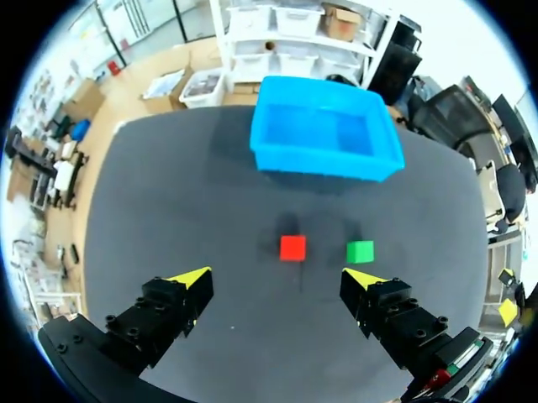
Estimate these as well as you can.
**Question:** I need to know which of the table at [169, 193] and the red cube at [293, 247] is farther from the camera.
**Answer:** Farther: the table

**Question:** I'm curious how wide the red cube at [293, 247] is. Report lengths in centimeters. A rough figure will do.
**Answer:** Close to 3 centimeters.

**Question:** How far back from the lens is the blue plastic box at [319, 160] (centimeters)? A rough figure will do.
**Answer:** I'd estimate 23 centimeters.

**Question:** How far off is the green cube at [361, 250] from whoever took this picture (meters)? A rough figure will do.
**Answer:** About 0.22 meters.

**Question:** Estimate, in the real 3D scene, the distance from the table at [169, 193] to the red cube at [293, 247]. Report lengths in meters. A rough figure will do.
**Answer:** Around 0.22 meters.

